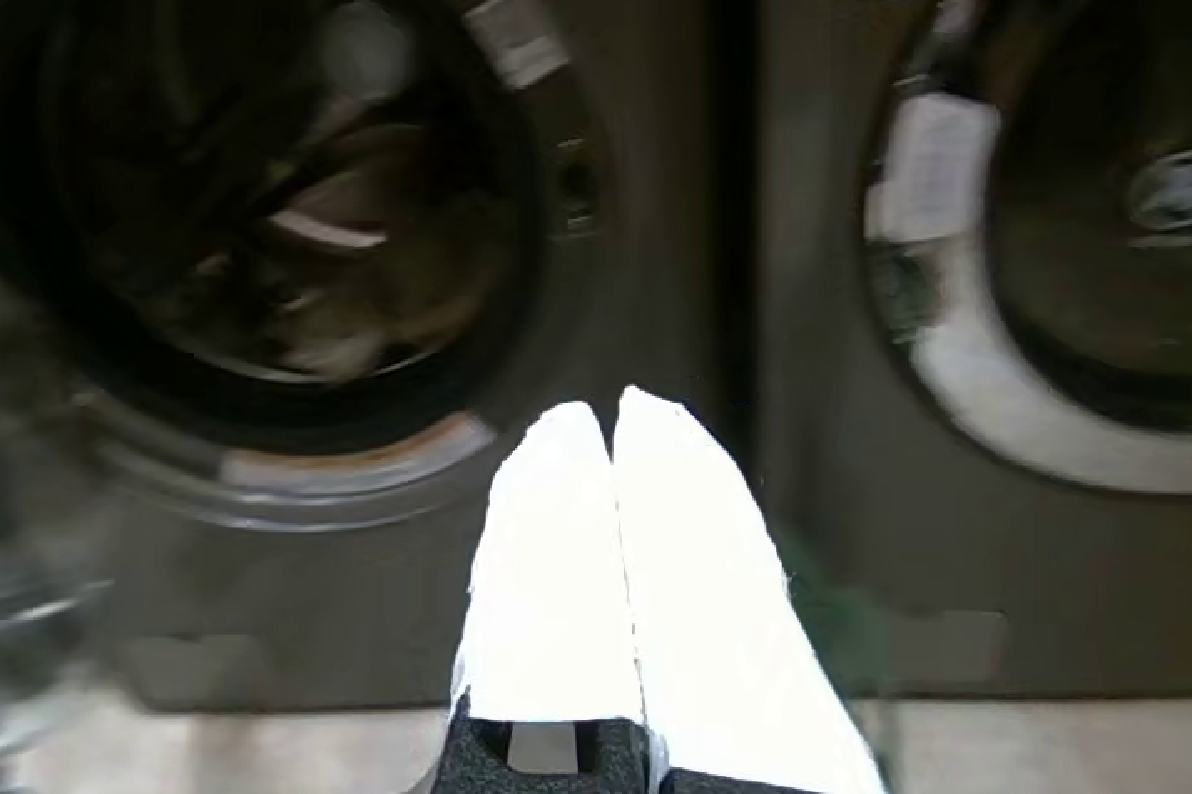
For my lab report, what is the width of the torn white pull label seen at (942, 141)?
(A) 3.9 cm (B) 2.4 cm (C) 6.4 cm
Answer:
C
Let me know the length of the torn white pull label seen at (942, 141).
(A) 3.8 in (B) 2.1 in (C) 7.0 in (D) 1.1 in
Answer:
A
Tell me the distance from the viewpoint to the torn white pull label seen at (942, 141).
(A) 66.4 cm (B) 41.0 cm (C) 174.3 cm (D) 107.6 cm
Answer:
A
